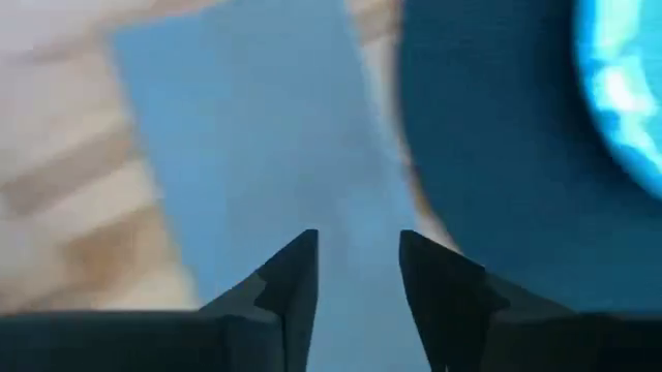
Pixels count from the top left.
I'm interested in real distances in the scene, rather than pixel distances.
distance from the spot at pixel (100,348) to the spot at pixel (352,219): 15.5 cm
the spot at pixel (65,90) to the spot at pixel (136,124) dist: 3.8 cm
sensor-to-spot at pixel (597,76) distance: 18.0 cm
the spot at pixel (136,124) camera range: 17.5 cm
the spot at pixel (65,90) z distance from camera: 17.1 cm
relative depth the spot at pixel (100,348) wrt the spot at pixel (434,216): -15.7 cm
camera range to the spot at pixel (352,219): 18.6 cm
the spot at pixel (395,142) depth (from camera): 18.8 cm
